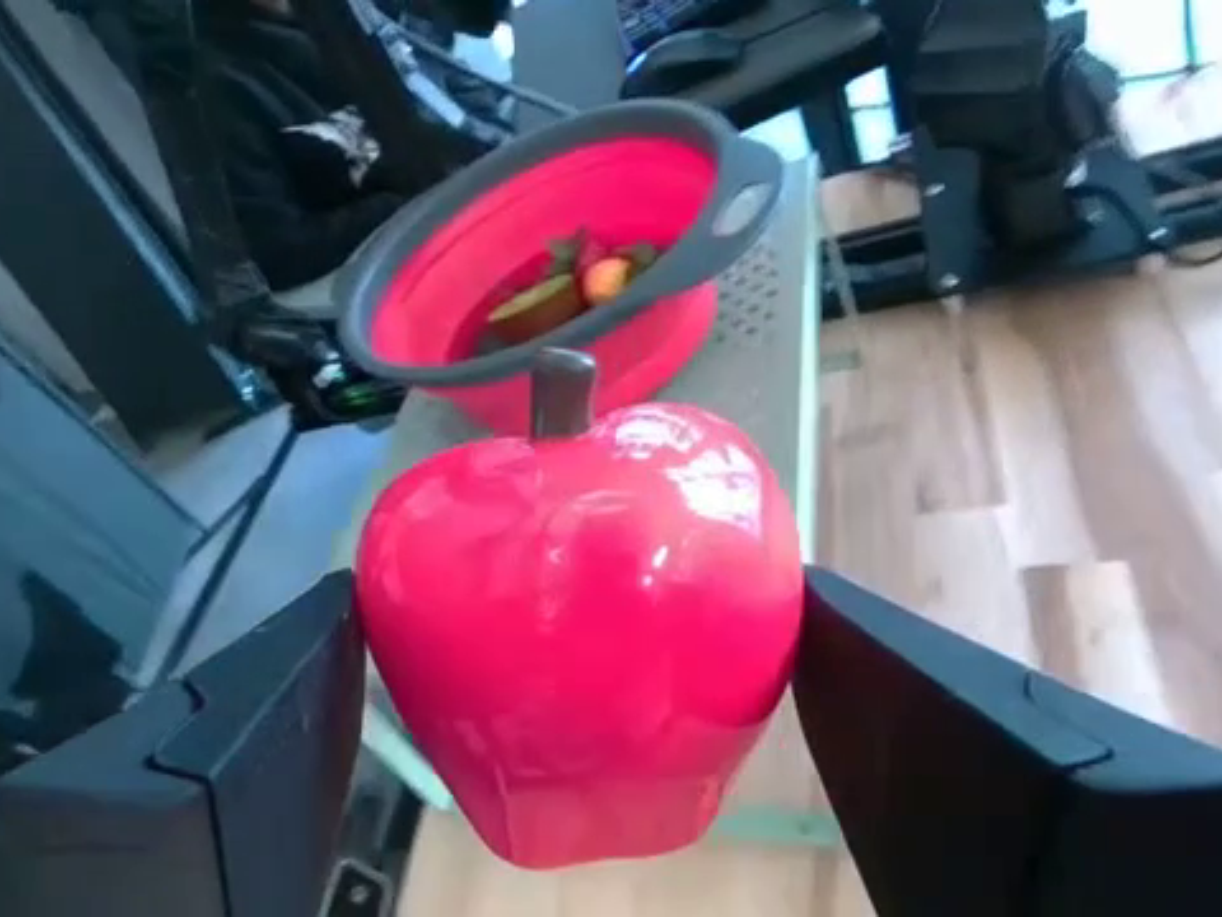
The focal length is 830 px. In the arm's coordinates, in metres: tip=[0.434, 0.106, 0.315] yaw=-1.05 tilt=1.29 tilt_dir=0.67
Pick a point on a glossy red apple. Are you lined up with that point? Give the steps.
Glossy red apple: at (576, 625)
Going straight down, the gripper lands at: (589, 598)
Error right in the picture ≈ 0.004 m
Error up in the picture ≈ -0.019 m
Picture right, in the arm's axes = (cos(yaw), sin(yaw)) = (cos(-1.05), sin(-1.05)) = (0.498, -0.867)
Picture up, in the arm's axes = (-sin(yaw), cos(yaw)) = (0.867, 0.498)
Move = error right × picture right + error up × picture up = 0.004 × (0.498, -0.867) + (-0.019) × (0.867, 0.498) = (-0.014, -0.013) m
Goal = tip + move = (0.434, 0.106) + (-0.014, -0.013) = (0.420, 0.093) m
Length of the move = √((-0.014)² + (-0.013)²) = 0.019 m
Lined up (within 0.02 m)? 0.019 < 0.02, so yes
